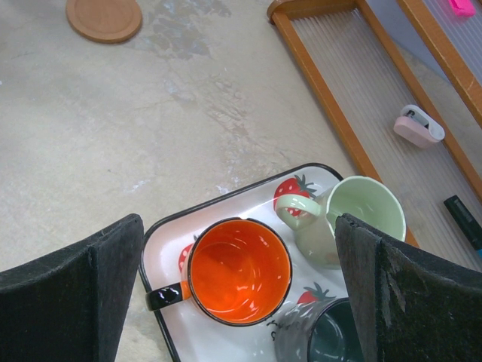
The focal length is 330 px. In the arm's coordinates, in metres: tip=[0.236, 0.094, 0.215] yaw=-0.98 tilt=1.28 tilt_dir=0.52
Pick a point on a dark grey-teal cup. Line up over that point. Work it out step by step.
Dark grey-teal cup: pixel (321, 345)
Going straight down, the gripper lands at: (191, 272)
Error right in the image ≈ 0.145 m
Error up in the image ≈ -0.069 m
Image right, in the arm's axes = (cos(yaw), sin(yaw)) = (cos(-0.98), sin(-0.98)) = (0.557, -0.830)
Image up, in the arm's axes = (-sin(yaw), cos(yaw)) = (0.830, 0.557)
Move = error right × image right + error up × image up = 0.145 × (0.557, -0.830) + (-0.069) × (0.830, 0.557) = (0.023, -0.159) m
Goal = tip + move = (0.236, 0.094) + (0.023, -0.159) = (0.259, -0.065) m
Length of the move = √(0.023² + (-0.159)²) = 0.161 m
Lined up already (within 0.02 m)? 0.161 ≥ 0.02, so no
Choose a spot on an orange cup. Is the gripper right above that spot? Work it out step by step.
Orange cup: pixel (237, 264)
Going straight down, the gripper lands at: (191, 272)
Error right in the image ≈ 0.046 m
Error up in the image ≈ 0.010 m
Image right, in the arm's axes = (cos(yaw), sin(yaw)) = (cos(-0.98), sin(-0.98)) = (0.557, -0.830)
Image up, in the arm's axes = (-sin(yaw), cos(yaw)) = (0.830, 0.557)
Move = error right × image right + error up × image up = 0.046 × (0.557, -0.830) + 0.010 × (0.830, 0.557) = (0.034, -0.033) m
Goal = tip + move = (0.236, 0.094) + (0.034, -0.033) = (0.270, 0.061) m
Length of the move = √(0.034² + (-0.033)²) = 0.047 m
Lined up (within 0.02 m)? 0.047 ≥ 0.02, so no
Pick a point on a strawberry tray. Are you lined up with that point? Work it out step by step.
Strawberry tray: pixel (202, 339)
Going straight down, the gripper lands at: (191, 272)
Error right in the image ≈ 0.015 m
Error up in the image ≈ -0.063 m
Image right, in the arm's axes = (cos(yaw), sin(yaw)) = (cos(-0.98), sin(-0.98)) = (0.557, -0.830)
Image up, in the arm's axes = (-sin(yaw), cos(yaw)) = (0.830, 0.557)
Move = error right × image right + error up × image up = 0.015 × (0.557, -0.830) + (-0.063) × (0.830, 0.557) = (-0.044, -0.048) m
Goal = tip + move = (0.236, 0.094) + (-0.044, -0.048) = (0.192, 0.046) m
Length of the move = √((-0.044)² + (-0.048)²) = 0.065 m
Lined up (within 0.02 m)? 0.065 ≥ 0.02, so no
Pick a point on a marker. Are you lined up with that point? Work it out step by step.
Marker: pixel (472, 230)
Going straight down, the gripper lands at: (191, 272)
Error right in the image ≈ 0.357 m
Error up in the image ≈ 0.063 m
Image right, in the arm's axes = (cos(yaw), sin(yaw)) = (cos(-0.98), sin(-0.98)) = (0.557, -0.830)
Image up, in the arm's axes = (-sin(yaw), cos(yaw)) = (0.830, 0.557)
Move = error right × image right + error up × image up = 0.357 × (0.557, -0.830) + 0.063 × (0.830, 0.557) = (0.251, -0.261) m
Goal = tip + move = (0.236, 0.094) + (0.251, -0.261) = (0.487, -0.167) m
Length of the move = √(0.251² + (-0.261)²) = 0.362 m
Lined up (within 0.02 m)? 0.362 ≥ 0.02, so no
